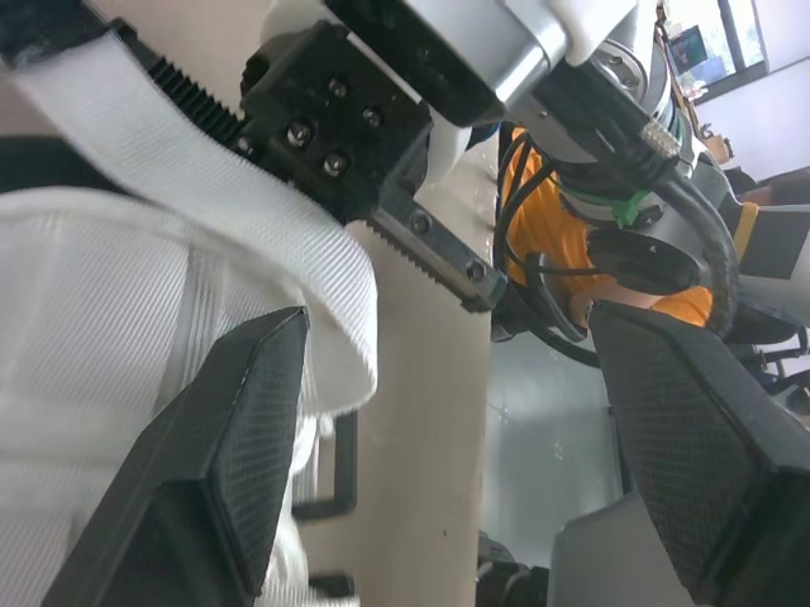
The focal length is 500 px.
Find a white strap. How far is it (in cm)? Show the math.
Location: (94, 91)
Edge pixels: (83, 46), (376, 380)
Apparent size = sqrt((376 - 83)^2 + (380 - 46)^2) = 444 px
Actual size: about 9.8 cm
Distance = focal length * actual size / apparent size = 500 * 9.8 / 444 = 11.0 cm
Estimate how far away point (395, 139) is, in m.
0.112
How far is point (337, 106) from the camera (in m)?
0.108
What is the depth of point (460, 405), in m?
0.253
